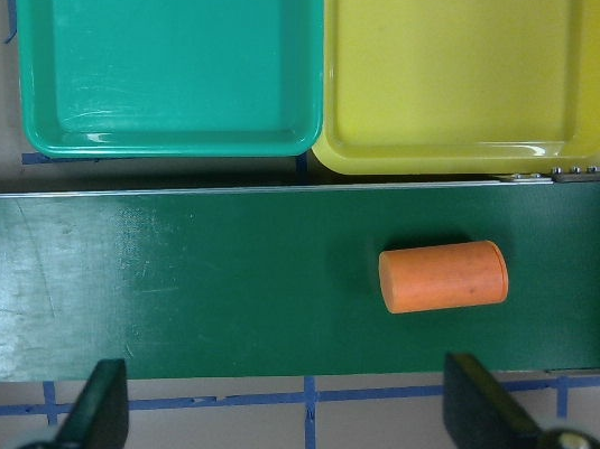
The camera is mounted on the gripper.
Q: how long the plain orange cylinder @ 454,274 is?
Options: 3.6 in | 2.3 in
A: 3.6 in
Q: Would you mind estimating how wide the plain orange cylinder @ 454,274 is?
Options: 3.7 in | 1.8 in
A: 1.8 in
